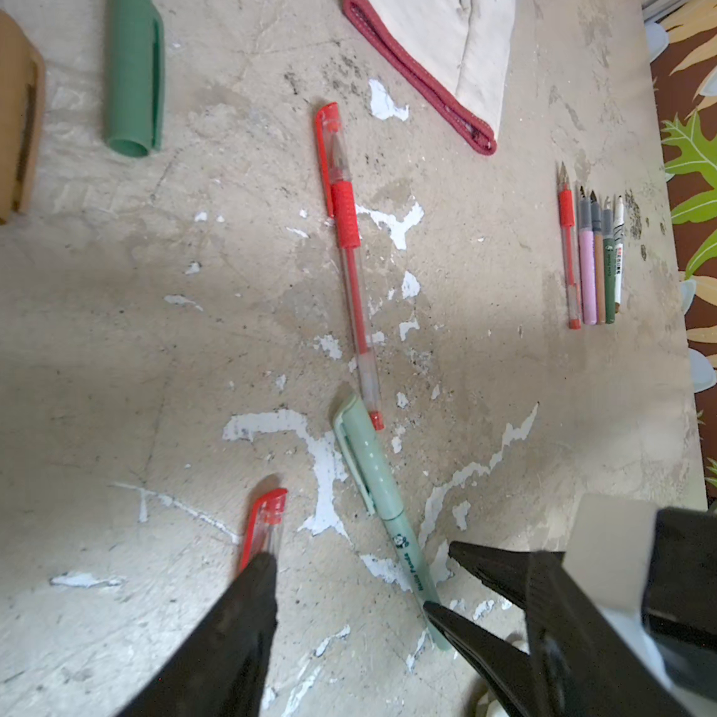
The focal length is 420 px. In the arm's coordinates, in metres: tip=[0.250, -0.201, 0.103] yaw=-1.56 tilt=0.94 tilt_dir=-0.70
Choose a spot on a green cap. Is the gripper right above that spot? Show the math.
Green cap: at (353, 423)
Going straight down, the gripper lands at: (237, 520)
Offset right in the image ≈ 0.044 m
Offset up in the image ≈ 0.035 m
Image right, in the arm's axes = (cos(yaw), sin(yaw)) = (cos(-1.56), sin(-1.56)) = (0.011, -1.000)
Image up, in the arm's axes = (-sin(yaw), cos(yaw)) = (1.000, 0.011)
Move = offset right * image right + offset up * image up = 0.044 * (0.011, -1.000) + 0.035 * (1.000, 0.011) = (0.035, -0.044) m
Goal = tip + move = (0.250, -0.201) + (0.035, -0.044) = (0.285, -0.245) m
Distance to move = sqrt(0.035^2 + (-0.044)^2) = 0.056 m
Lined up (within 0.02 m)? 0.056 >= 0.02, so no
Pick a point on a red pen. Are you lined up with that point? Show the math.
Red pen: at (328, 126)
Going straight down, the gripper lands at: (237, 520)
Offset right in the image ≈ 0.026 m
Offset up in the image ≈ 0.164 m
Image right, in the arm's axes = (cos(yaw), sin(yaw)) = (cos(-1.56), sin(-1.56)) = (0.011, -1.000)
Image up, in the arm's axes = (-sin(yaw), cos(yaw)) = (1.000, 0.011)
Move = offset right * image right + offset up * image up = 0.026 * (0.011, -1.000) + 0.164 * (1.000, 0.011) = (0.164, -0.024) m
Goal = tip + move = (0.250, -0.201) + (0.164, -0.024) = (0.414, -0.225) m
Distance to move = sqrt(0.164^2 + (-0.024)^2) = 0.166 m
Lined up (within 0.02 m)? 0.166 >= 0.02, so no
